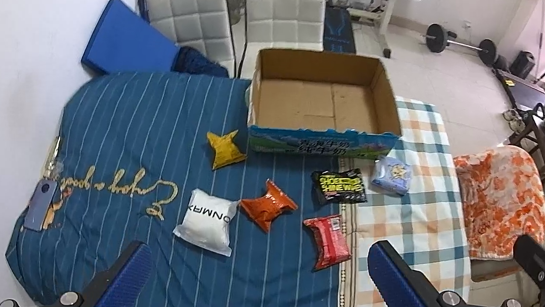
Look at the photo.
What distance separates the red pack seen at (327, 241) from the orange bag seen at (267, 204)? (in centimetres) 12.7
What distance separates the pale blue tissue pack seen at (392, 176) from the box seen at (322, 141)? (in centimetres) 17.1
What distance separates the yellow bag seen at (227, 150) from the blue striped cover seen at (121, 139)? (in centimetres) 27.0
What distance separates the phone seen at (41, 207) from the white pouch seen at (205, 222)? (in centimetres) 44.2
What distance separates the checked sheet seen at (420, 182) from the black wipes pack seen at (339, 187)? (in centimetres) 20.4
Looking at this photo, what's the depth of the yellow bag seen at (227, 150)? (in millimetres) 530
